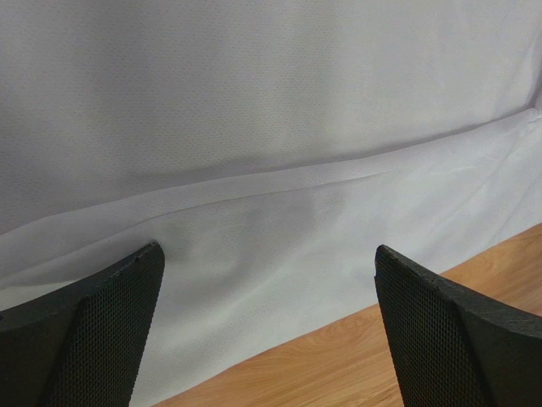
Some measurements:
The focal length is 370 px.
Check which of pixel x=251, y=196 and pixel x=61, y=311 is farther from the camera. pixel x=251, y=196
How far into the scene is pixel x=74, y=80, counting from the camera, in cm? 12 centimetres
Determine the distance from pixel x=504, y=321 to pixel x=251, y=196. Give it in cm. 11 centimetres
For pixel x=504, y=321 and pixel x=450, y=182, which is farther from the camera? pixel x=450, y=182
